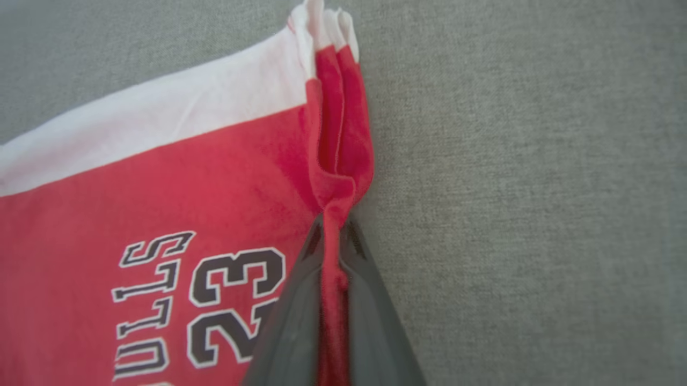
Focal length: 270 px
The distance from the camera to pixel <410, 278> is 93 mm.
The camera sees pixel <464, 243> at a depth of 90 mm.
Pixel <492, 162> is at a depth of 90 mm.
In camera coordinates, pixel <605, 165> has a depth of 82 mm.
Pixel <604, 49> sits 85 mm from the camera.
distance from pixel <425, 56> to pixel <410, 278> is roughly 83 mm
